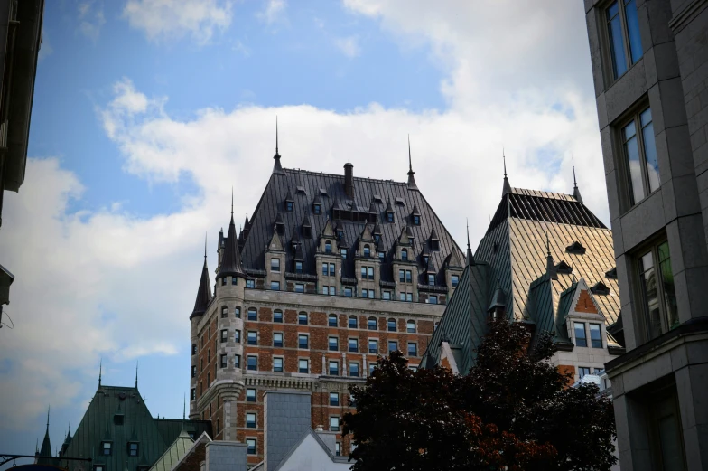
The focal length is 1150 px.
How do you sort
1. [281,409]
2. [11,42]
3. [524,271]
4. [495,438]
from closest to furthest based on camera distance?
1. [11,42]
2. [495,438]
3. [281,409]
4. [524,271]

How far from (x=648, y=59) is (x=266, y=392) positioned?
2363 centimetres

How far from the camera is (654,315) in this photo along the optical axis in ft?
76.3

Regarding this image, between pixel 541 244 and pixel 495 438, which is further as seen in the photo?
pixel 541 244

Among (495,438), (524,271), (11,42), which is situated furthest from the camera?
(524,271)

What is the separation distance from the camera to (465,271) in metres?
65.8

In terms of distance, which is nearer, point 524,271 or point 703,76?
point 703,76

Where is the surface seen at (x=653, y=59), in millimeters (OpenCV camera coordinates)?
(6143, -3614, 23531)

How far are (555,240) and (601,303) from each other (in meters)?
5.86

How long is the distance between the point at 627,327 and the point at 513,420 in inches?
443

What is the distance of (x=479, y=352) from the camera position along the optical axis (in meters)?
36.3

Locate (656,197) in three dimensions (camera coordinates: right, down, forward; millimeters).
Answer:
(6100, -766, 23156)

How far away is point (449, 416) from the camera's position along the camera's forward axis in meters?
31.6

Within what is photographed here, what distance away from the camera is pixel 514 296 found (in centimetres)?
6125

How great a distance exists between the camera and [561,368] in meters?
56.1

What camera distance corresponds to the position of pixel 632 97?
24344 millimetres

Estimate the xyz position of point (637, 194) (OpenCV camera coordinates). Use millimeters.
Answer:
(5991, -860, 24266)

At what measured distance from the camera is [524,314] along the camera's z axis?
60375mm

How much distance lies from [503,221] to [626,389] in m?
43.4

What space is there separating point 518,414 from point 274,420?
1183 centimetres

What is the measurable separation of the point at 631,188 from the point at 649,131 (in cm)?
131

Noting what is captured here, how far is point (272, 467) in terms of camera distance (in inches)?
1604

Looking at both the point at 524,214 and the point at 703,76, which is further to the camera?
the point at 524,214
